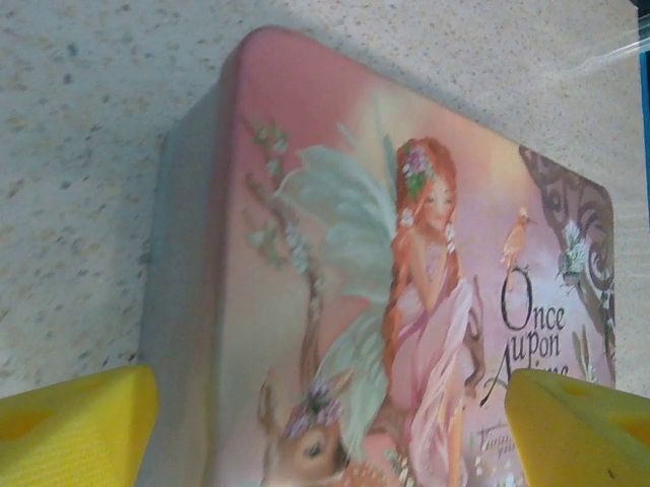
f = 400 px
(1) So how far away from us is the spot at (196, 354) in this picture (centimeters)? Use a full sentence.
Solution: The range from the camera to the spot at (196, 354) is 9.7 cm.
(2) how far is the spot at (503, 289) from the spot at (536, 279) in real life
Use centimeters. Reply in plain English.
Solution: Straight-line distance, the spot at (536, 279) to the spot at (503, 289): 2.8 cm.
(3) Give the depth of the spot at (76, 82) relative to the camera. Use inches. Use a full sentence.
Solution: The spot at (76, 82) is at a depth of 5.9 in.
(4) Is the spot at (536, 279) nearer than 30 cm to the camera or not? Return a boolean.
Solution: True
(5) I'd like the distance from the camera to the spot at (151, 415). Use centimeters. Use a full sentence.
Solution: Looking through the camera, the spot at (151, 415) is about 9.2 cm away.
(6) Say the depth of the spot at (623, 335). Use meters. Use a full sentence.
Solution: Looking through the camera, the spot at (623, 335) is about 0.465 m away.
